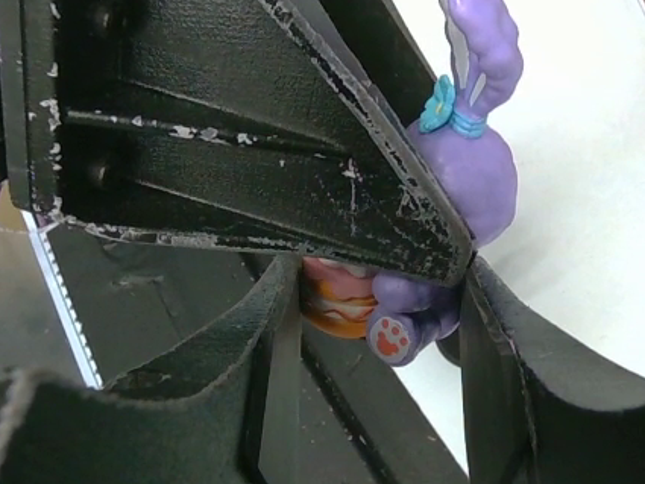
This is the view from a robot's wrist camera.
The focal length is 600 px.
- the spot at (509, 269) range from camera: 35.7cm
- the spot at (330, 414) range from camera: 35.6cm
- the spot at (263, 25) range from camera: 10.2cm
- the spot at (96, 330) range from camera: 42.4cm
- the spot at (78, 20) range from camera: 10.0cm
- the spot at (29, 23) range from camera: 9.8cm
